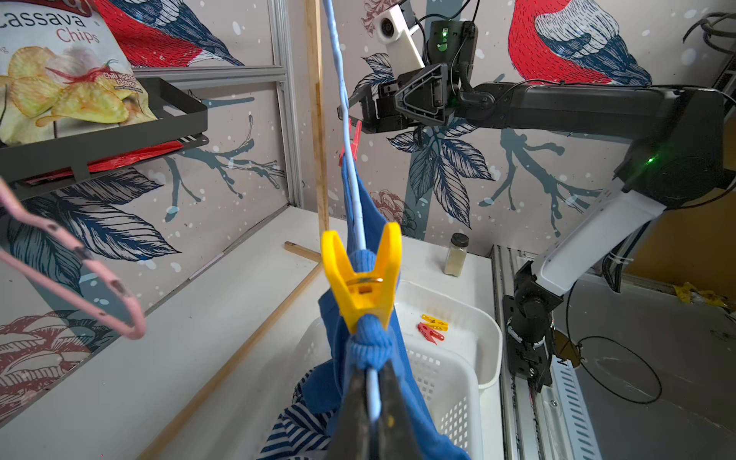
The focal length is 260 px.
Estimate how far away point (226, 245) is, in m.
0.774
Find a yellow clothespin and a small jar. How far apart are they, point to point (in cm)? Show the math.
Yellow clothespin: at (364, 293), depth ~ 9.2 cm
Small jar: at (458, 242), depth ~ 65.5 cm
Gap in the image plane ~ 23.5 cm
Depth gap = 65.5 - 9.2 = 56.3 cm
Distance = sqrt(gap in the image plane**2 + depth gap**2) = sqrt(23.5**2 + 56.3**2) = 61.0 cm
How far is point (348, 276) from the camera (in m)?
0.093
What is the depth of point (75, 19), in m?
0.335
